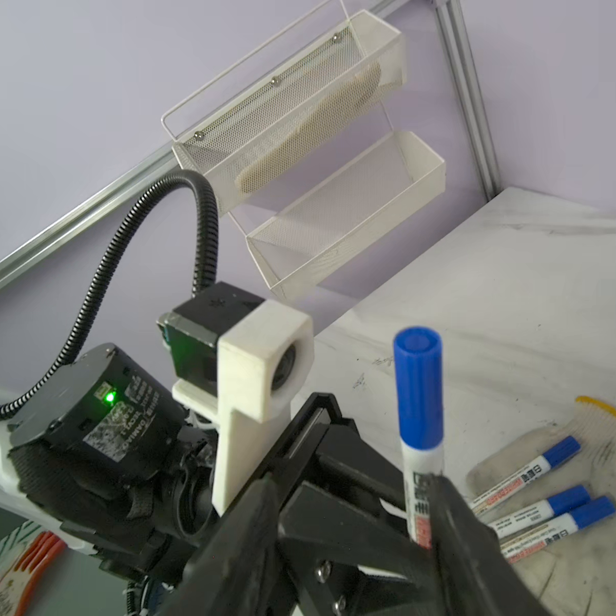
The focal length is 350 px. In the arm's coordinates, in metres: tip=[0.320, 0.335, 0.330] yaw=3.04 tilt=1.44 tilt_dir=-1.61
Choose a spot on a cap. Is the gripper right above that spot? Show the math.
Cap: pixel (418, 384)
Going straight down, the gripper lands at: (409, 568)
Gap right in the picture: about 0.030 m
Gap up in the picture: about 0.013 m
Picture right, in the arm's axes = (cos(yaw), sin(yaw)) = (cos(3.04), sin(3.04)) = (-0.995, 0.101)
Picture up, in the arm's axes = (-sin(yaw), cos(yaw)) = (-0.101, -0.995)
Move = gap right * picture right + gap up * picture up = 0.030 * (-0.995, 0.101) + 0.013 * (-0.101, -0.995) = (-0.031, -0.010) m
New position = tip + move = (0.320, 0.335) + (-0.031, -0.010) = (0.289, 0.325) m
Distance to move = sqrt((-0.031)^2 + (-0.010)^2) = 0.033 m
Lined up (within 0.02 m)? 0.033 >= 0.02, so no
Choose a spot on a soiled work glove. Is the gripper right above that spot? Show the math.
Soiled work glove: pixel (607, 453)
Going straight down, the gripper lands at: (409, 568)
Gap right in the picture: about 0.131 m
Gap up in the picture: about 0.136 m
Picture right, in the arm's axes = (cos(yaw), sin(yaw)) = (cos(3.04), sin(3.04)) = (-0.995, 0.101)
Picture up, in the arm's axes = (-sin(yaw), cos(yaw)) = (-0.101, -0.995)
Move = gap right * picture right + gap up * picture up = 0.131 * (-0.995, 0.101) + 0.136 * (-0.101, -0.995) = (-0.144, -0.122) m
New position = tip + move = (0.320, 0.335) + (-0.144, -0.122) = (0.176, 0.213) m
Distance to move = sqrt((-0.144)^2 + (-0.122)^2) = 0.189 m
Lined up (within 0.02 m)? 0.189 >= 0.02, so no
